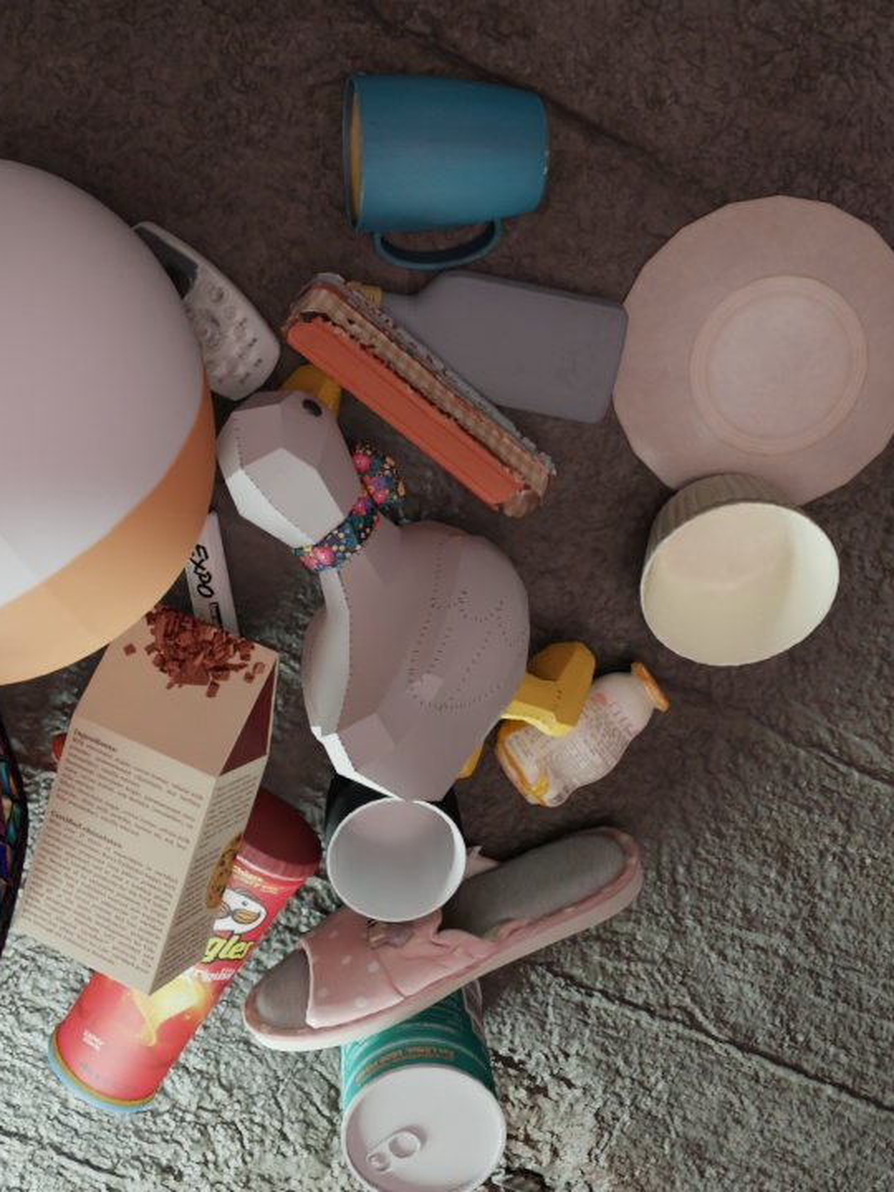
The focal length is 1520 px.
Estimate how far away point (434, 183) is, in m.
0.80
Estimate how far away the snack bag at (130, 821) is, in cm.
88.2
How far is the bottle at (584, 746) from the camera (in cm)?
95.4
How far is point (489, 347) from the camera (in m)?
0.85
